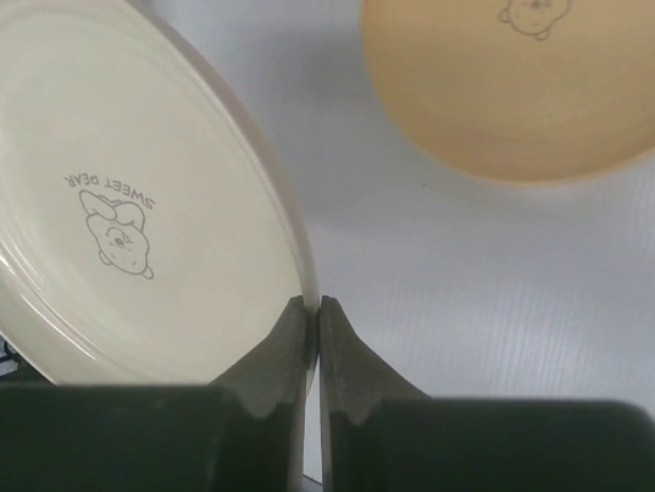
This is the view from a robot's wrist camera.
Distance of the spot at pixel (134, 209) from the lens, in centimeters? Roughly 17.5 cm
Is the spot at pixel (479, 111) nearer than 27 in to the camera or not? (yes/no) Yes
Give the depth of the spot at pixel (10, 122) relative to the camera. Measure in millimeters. Roughly 176 mm
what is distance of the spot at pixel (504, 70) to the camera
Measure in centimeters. Roughly 27.7 cm
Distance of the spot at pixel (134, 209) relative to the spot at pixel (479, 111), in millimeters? Roughly 209 mm
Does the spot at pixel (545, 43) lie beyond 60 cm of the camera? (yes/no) No
